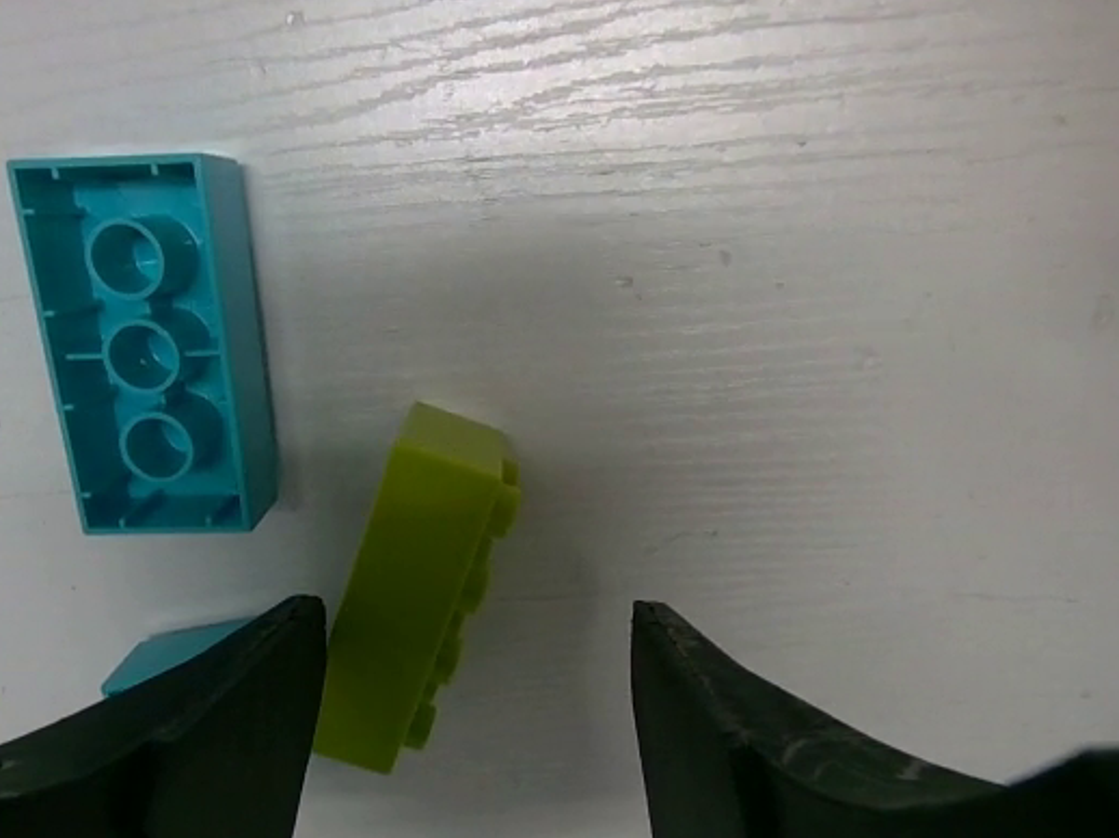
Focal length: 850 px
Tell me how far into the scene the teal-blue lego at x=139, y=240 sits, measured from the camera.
14.3 centimeters
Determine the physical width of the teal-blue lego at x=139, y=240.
3.6 centimeters
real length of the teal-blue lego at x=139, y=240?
6.3 centimeters
